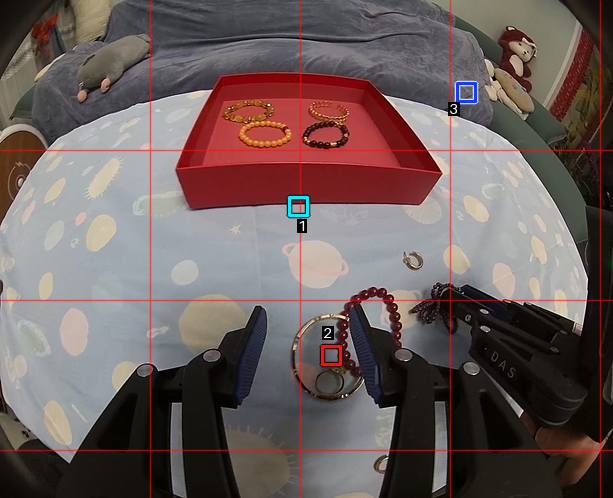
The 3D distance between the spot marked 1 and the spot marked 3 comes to 117.0 centimeters.
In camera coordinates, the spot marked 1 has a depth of 21.3 centimeters.
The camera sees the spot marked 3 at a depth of 74.3 centimeters.
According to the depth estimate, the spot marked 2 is 15.2 centimeters from the camera.
